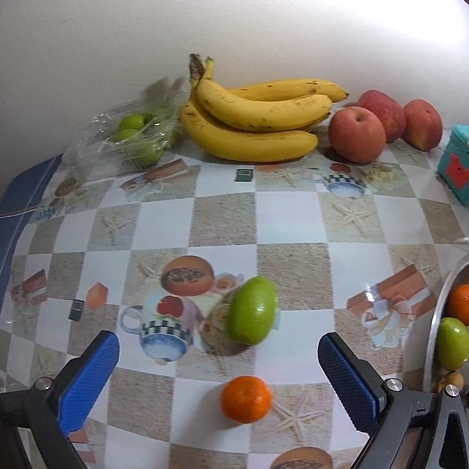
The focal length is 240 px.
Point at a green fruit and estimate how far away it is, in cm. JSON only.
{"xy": [250, 317], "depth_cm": 16.5}
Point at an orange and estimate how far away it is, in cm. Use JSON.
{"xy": [246, 397], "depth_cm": 14.4}
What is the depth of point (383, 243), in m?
0.195
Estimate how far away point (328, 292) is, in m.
0.190
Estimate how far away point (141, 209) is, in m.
0.271
